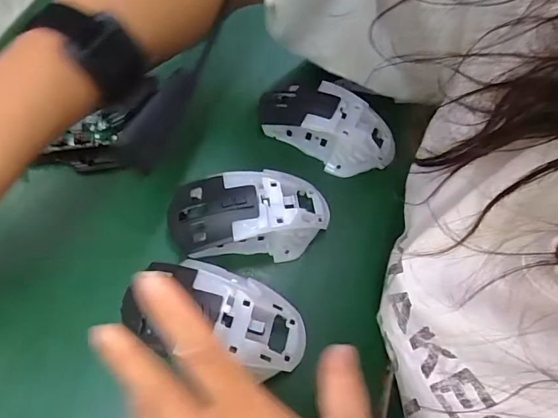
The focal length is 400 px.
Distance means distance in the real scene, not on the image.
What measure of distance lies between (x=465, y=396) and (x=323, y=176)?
18.7cm

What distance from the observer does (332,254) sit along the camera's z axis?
0.333m

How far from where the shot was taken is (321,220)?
0.301m

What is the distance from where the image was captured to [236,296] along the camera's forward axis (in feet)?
0.796

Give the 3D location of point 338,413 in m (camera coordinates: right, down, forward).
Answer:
(0.025, 0.089, 0.177)

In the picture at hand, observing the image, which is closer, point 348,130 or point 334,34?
point 334,34

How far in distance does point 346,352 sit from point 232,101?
9.06 inches

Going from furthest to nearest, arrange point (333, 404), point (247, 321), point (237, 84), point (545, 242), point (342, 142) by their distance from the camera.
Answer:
point (237, 84)
point (342, 142)
point (247, 321)
point (333, 404)
point (545, 242)

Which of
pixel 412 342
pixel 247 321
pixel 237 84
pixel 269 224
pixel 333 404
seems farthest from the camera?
pixel 237 84

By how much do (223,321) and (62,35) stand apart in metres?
0.175

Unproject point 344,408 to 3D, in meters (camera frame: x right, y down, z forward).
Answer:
(0.028, 0.088, 0.179)

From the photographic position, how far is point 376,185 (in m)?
0.337

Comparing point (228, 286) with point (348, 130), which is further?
point (348, 130)

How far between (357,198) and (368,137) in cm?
5.0

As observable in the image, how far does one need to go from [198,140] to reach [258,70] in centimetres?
10.2

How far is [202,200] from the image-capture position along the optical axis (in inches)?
10.85

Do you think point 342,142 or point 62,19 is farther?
point 342,142

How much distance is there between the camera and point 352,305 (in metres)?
0.324

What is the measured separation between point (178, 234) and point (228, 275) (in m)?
0.045

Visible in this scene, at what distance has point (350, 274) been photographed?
331 millimetres

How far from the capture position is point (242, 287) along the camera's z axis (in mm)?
247

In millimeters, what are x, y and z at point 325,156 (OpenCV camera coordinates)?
(37, -42, 331)

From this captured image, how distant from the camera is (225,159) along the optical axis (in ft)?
1.079
